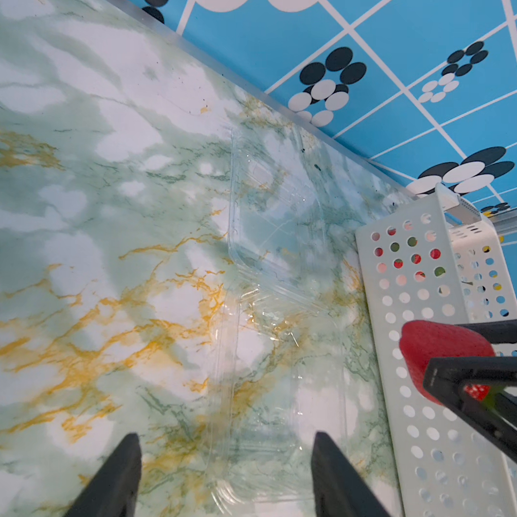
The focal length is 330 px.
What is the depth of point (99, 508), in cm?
6.7
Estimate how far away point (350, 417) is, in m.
0.263
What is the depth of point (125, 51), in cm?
20.1
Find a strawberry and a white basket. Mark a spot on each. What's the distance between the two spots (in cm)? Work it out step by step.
Strawberry: pixel (430, 340), depth: about 17.0 cm
White basket: pixel (455, 486), depth: about 24.7 cm
Difference in the image plane: about 13.8 cm
Depth difference = 24.7 - 17.0 = 7.7 cm
Distance = sqrt(difference in the image plane^2 + depth difference^2) = sqrt(13.8^2 + 7.7^2) = 15.8 cm
